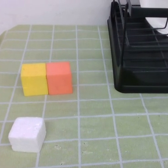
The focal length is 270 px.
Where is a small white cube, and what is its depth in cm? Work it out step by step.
Location: (27, 134)
Edge pixels: (9, 133), (45, 135)
Size in the image = sqrt((45 - 9)^2 + (135 - 133)^2) = 36 px
Actual size: about 4.3 cm
Depth = focal length * actual size / size in the image = 270 * 4.3 / 36 = 32.2 cm
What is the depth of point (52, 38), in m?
0.58
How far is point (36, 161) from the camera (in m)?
0.32
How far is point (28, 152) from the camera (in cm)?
33.2
